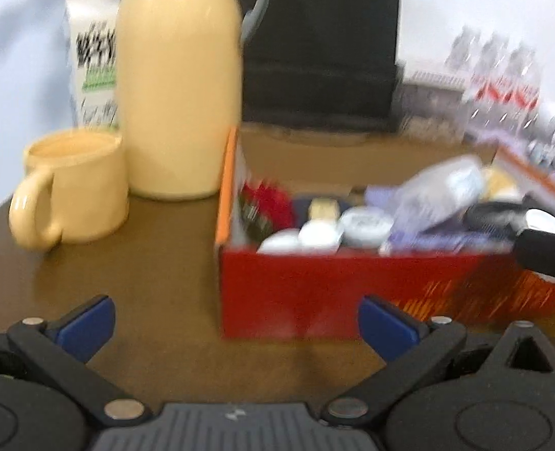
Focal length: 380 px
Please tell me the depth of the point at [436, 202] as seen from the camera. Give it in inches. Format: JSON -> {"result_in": 11.0}
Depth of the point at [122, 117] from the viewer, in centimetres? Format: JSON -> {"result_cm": 35.9}
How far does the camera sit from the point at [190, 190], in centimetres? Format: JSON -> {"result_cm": 38.1}
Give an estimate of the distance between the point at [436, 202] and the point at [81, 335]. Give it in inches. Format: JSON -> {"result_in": 10.3}
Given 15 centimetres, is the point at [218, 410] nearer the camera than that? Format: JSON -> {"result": true}
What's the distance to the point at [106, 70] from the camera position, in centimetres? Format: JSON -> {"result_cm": 41.2}
